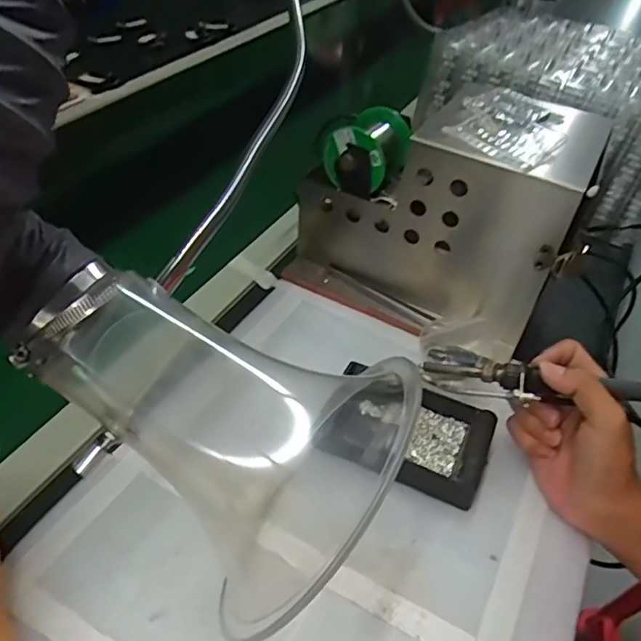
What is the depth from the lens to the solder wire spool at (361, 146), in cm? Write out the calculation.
Opposite edges: (368, 108), (368, 199)
Physical size across the view ≈ 8.8 cm
Size in the image = 199 - 108 = 91 px
Focal length ≈ 560 px
Distance from the camera = focal length × physical size / size in the image = 560 × 8.8 / 91 = 54.2 cm
